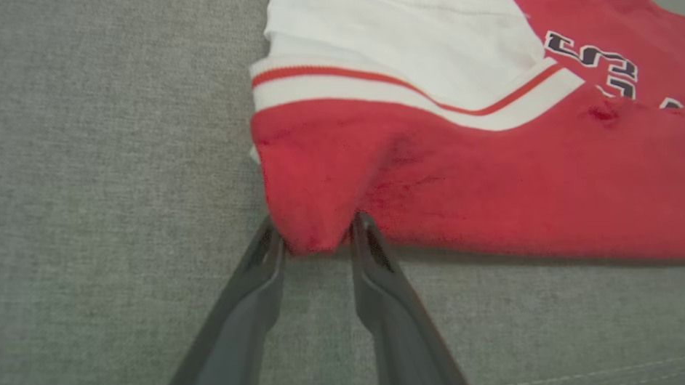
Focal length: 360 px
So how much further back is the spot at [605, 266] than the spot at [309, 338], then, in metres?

0.05 m

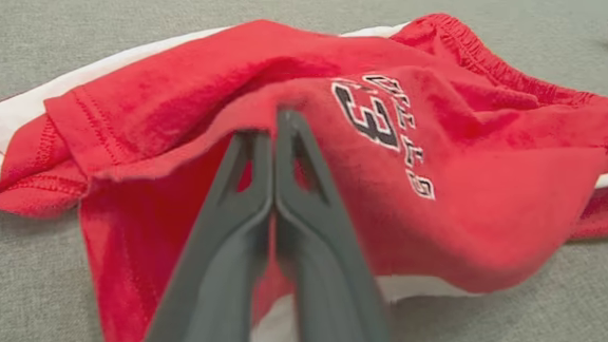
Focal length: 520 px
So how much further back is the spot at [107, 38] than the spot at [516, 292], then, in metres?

0.07 m

